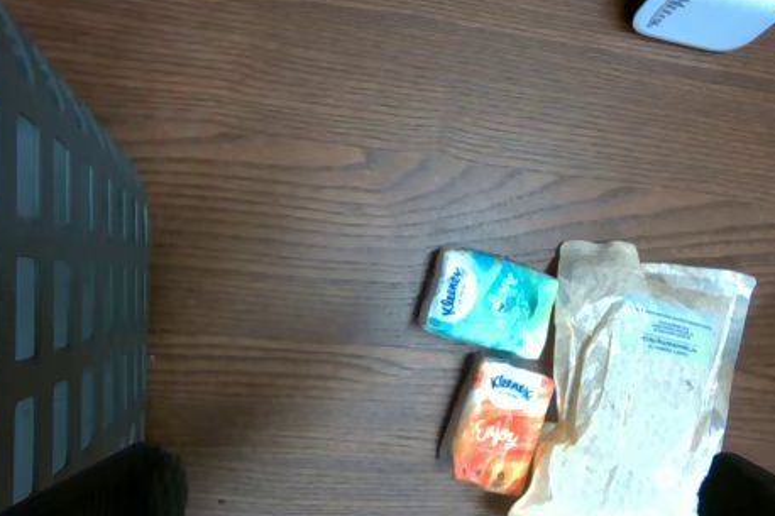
[request] Swiping the orange pack at pixel x=505, y=400 away from the gripper: left or right, from the camera's view?
[reply] Right
[request] If the image were flipped top to bottom before planning, on which side, right or left, would the orange pack at pixel x=505, y=400 appear?
[reply] Right
